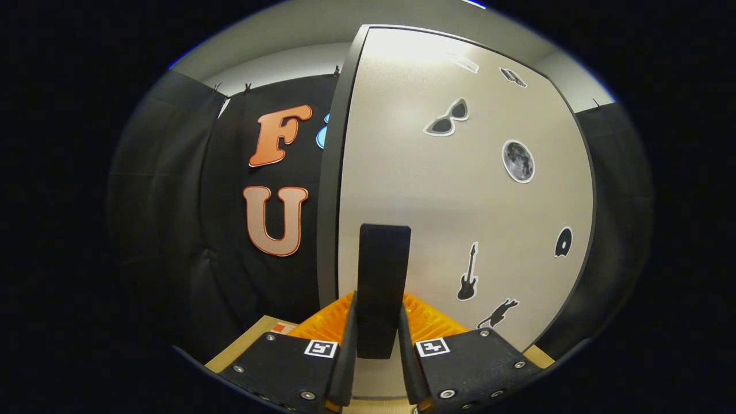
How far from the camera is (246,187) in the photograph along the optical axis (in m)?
0.637

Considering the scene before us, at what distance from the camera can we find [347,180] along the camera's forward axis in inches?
6.00

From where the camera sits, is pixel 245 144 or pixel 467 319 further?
pixel 245 144

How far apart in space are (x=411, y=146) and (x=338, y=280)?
0.147 metres

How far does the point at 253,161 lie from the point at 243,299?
2.331 ft

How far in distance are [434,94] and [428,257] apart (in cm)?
17.6

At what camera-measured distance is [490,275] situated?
0.484 ft

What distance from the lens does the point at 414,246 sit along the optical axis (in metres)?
0.151

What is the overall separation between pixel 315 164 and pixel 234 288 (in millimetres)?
743

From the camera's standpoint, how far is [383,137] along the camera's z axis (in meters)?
0.146

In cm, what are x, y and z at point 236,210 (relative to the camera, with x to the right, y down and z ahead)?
(-57.8, -2.1, 63.9)

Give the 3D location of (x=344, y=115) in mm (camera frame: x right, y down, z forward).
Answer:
(-27, -103, 148)

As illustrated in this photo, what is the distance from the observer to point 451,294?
15.2 cm

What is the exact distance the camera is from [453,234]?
0.149 metres

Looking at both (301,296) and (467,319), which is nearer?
(467,319)

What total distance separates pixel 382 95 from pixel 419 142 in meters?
0.064

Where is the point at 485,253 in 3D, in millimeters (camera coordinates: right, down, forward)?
(102, 41, 148)

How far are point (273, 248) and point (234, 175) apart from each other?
0.412m

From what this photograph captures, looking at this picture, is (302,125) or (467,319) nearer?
(467,319)

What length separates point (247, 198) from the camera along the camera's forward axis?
2.081 feet

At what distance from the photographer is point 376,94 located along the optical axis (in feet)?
0.462
